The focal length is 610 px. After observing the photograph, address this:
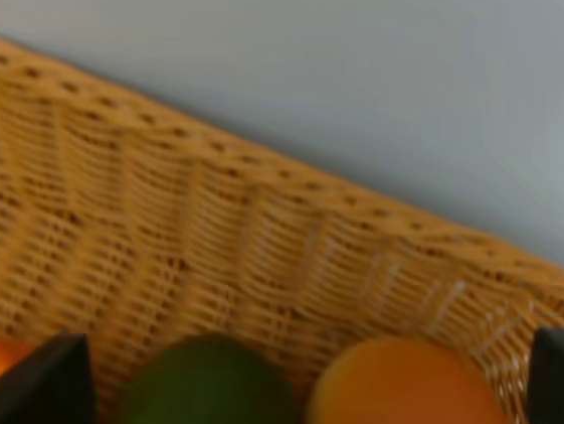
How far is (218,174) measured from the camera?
0.23m

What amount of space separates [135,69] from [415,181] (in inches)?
4.85

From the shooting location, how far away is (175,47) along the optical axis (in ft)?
0.76

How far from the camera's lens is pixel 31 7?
233 mm

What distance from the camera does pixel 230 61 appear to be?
0.23m

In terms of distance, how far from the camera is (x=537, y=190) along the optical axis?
9.92 inches

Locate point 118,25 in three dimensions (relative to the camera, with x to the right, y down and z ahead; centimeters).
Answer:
(-6.1, -6.9, 22.9)

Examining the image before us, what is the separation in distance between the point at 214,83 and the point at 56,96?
5.8 cm

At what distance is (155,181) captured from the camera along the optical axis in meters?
0.23

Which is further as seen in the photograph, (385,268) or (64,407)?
(385,268)

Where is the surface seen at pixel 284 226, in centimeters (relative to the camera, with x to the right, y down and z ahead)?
(0.1, 0.5, 23.2)

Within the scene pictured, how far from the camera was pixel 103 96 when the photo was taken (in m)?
0.23

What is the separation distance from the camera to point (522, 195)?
253 mm

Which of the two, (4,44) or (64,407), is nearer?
(64,407)

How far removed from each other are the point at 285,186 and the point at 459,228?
0.227 ft

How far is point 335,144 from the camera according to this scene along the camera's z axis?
250mm

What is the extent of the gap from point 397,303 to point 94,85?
0.468 feet

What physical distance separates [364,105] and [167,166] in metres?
0.08

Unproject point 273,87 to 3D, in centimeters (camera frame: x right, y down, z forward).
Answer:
(-0.3, -4.8, 23.5)

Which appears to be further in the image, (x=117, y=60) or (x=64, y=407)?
(x=117, y=60)
